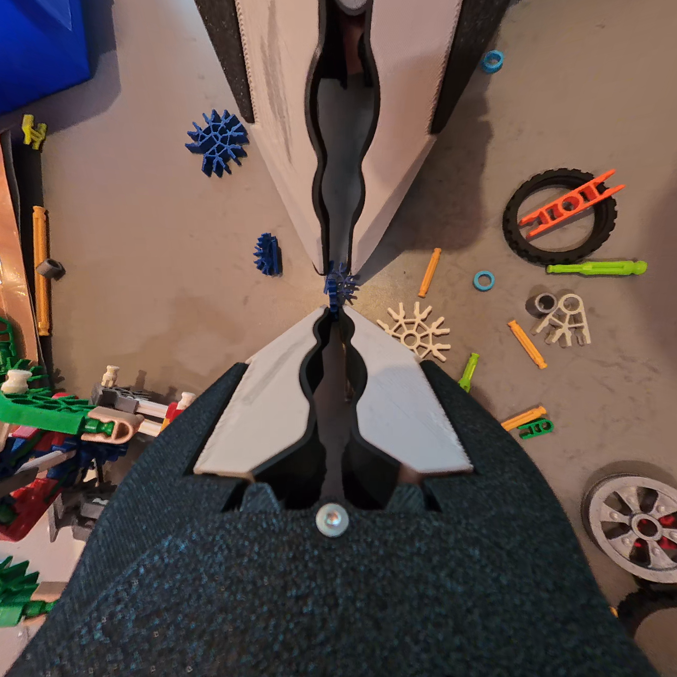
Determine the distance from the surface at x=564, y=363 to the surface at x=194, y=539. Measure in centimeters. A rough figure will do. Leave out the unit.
16
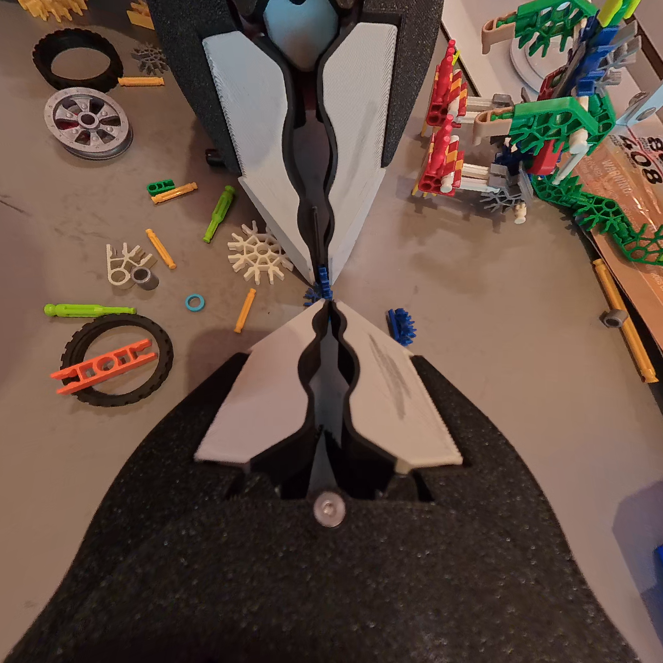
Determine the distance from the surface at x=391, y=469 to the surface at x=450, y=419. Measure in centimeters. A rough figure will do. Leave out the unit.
2
